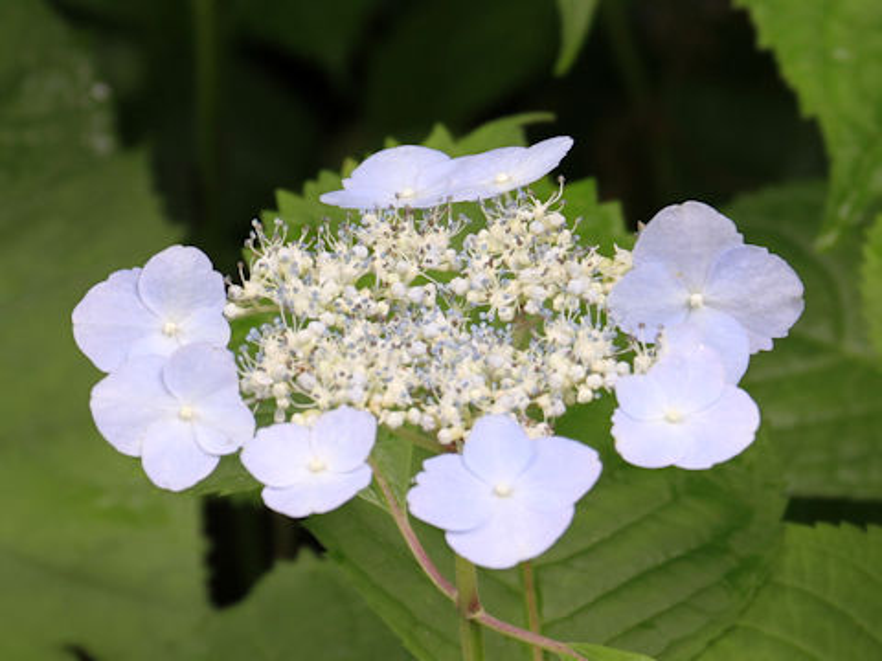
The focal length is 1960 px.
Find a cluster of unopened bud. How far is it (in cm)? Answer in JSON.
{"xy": [432, 316], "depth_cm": 29.3}
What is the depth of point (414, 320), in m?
0.297
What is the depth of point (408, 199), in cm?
31.2
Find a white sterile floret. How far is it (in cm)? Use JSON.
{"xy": [706, 283], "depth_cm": 30.0}
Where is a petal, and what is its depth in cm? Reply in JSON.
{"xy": [511, 537], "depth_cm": 26.6}
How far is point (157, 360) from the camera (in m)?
0.294
